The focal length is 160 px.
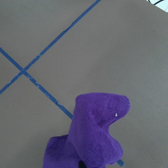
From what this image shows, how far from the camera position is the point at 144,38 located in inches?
17.80

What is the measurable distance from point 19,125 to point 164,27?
0.463 metres

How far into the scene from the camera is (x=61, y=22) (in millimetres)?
471

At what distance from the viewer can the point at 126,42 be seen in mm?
447

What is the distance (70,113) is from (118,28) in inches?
10.74

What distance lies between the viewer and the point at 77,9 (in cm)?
48.8

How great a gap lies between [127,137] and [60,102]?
172mm

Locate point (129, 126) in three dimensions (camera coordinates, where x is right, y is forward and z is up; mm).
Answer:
(104, 373, -95)

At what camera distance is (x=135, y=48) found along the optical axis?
44.2cm

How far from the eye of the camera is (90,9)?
0.487m

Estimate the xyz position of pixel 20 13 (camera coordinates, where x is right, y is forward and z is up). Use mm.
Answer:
(-194, 482, 215)

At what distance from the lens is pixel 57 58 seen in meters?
0.432

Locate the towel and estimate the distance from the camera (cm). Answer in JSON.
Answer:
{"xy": [96, 136], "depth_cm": 15.2}

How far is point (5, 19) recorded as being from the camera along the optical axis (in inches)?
18.73

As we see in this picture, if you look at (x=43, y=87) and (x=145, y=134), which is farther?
(x=43, y=87)

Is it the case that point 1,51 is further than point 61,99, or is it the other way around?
point 1,51

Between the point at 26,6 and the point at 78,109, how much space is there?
452 mm

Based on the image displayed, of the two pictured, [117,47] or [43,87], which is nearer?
[43,87]
